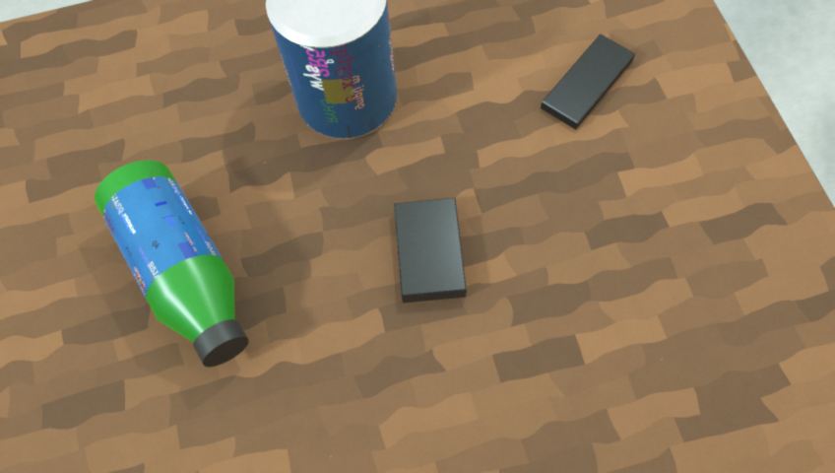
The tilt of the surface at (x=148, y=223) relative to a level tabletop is 1°.
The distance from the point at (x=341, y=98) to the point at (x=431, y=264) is 0.124 m.
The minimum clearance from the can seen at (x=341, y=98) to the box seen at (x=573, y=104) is 0.105 m.
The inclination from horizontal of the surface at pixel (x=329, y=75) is 90°.
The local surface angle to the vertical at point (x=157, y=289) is 54°.
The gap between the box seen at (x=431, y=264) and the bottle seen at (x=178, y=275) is 0.098 m.
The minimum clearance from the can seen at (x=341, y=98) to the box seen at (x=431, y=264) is 0.064 m.
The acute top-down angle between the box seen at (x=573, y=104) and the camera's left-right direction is 51°.
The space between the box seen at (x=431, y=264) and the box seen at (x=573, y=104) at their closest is 0.101 m.
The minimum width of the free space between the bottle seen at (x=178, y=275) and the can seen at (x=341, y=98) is 0.098 m.
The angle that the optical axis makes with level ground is 66°.
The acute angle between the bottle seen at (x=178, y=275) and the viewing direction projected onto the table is 29°.
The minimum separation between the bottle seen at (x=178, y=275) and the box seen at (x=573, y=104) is 0.247 m.
